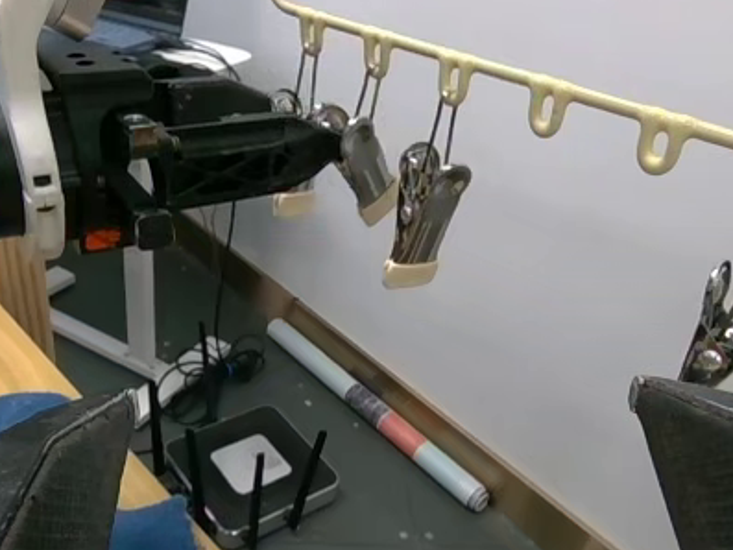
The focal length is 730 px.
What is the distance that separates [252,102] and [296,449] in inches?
39.29

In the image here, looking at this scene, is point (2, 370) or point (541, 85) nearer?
point (541, 85)

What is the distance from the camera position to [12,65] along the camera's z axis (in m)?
0.191

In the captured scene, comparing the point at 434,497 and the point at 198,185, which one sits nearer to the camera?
the point at 198,185

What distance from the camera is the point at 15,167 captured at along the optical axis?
202 mm

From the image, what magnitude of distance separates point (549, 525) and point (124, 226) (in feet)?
3.451

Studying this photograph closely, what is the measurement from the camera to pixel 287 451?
1.166m

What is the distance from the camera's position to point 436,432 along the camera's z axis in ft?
4.127

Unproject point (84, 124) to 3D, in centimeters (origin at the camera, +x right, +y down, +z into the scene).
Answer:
(-8.4, -4.5, 21.0)

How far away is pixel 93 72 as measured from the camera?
0.678 ft

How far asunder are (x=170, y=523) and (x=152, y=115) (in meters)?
0.233

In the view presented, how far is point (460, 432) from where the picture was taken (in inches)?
48.07

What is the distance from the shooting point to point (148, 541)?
35.4cm

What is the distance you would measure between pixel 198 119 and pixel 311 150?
41 mm

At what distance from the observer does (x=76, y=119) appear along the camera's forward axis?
20.8 cm

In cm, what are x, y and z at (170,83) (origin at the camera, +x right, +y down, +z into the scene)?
(-6.2, -6.0, 22.6)

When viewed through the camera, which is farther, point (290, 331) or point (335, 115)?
point (290, 331)
